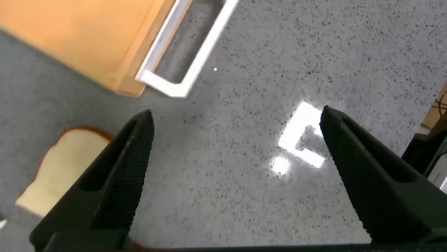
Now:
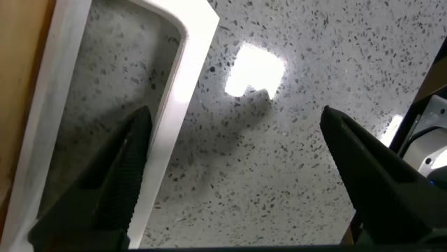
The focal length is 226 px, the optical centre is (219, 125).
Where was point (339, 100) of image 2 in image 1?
[376, 100]
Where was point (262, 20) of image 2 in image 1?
[336, 54]
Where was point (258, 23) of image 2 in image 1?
[333, 55]
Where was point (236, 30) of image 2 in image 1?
[322, 57]
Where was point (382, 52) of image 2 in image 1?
[403, 78]
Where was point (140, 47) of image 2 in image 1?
[280, 58]
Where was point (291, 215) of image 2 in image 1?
hidden
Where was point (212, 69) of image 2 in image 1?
[309, 73]
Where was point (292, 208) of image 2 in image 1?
hidden
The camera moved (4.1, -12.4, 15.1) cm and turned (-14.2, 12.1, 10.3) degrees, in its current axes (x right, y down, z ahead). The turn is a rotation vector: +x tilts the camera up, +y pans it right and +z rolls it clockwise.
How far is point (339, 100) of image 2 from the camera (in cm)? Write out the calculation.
Same point in image 1: (376, 100)
Lens distortion: small
Corrected for the turn = (376, 100) rotated by (14.2, -12.1, -10.3) degrees = (310, 24)
Parallax in y = 24 - 100 = -76 px
Pixels from centre = 24 - 125 = -101 px
Depth = (focal length * move down - pixels from centre * move ahead) / parallax = (226 * (-12.4) - (-101) * 15.1) / (-76) = (-2802.4 - (-1525.1)) / (-76) = -1277.3 / (-76) = 16.8 cm
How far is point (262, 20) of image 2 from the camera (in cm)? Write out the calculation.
Same point in image 1: (336, 54)
Lens distortion: small
Corrected for the turn = (336, 54) rotated by (14.2, -12.1, -10.3) degrees = (271, -23)
Parallax in y = -23 - 20 = -43 px
Pixels from centre = -23 - 125 = -148 px
Depth = (focal length * move down - pixels from centre * move ahead) / parallax = (226 * (-12.4) - (-148) * 15.1) / (-43) = (-2802.4 - (-2234.8)) / (-43) = -567.6 / (-43) = 13.2 cm
